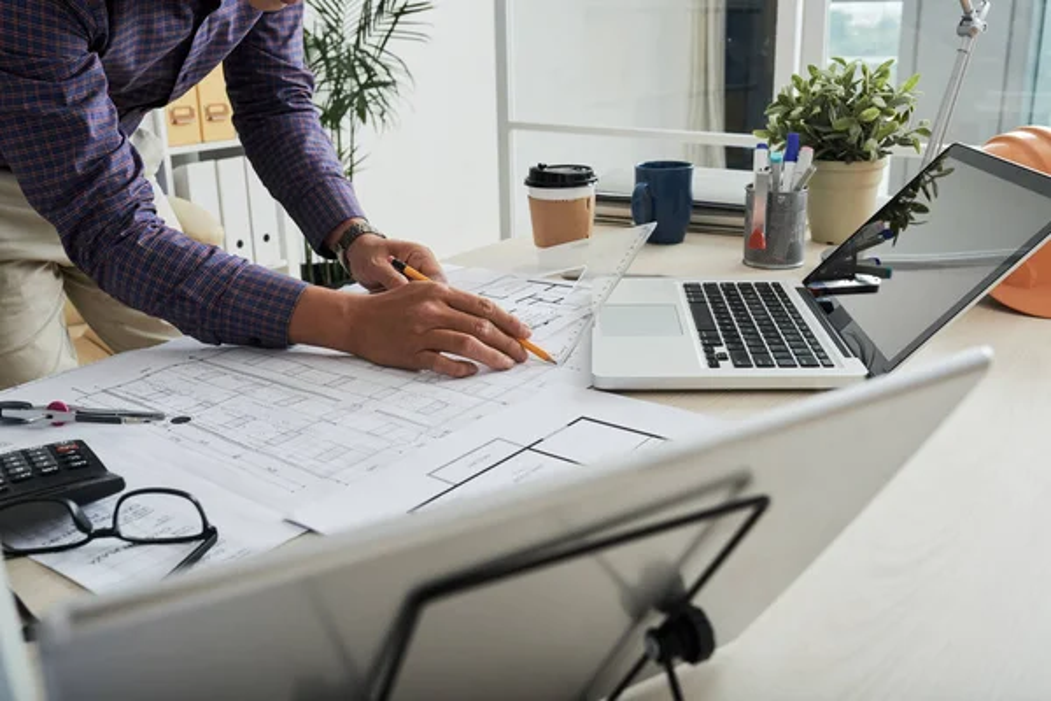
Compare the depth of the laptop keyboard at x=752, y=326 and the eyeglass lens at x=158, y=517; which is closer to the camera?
eyeglass lens
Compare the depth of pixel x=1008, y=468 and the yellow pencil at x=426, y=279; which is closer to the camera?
pixel x=1008, y=468
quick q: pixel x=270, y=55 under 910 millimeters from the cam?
No.
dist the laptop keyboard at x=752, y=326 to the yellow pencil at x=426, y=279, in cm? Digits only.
30.6
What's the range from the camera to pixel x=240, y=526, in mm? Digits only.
961
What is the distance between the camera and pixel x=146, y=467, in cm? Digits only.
103.1
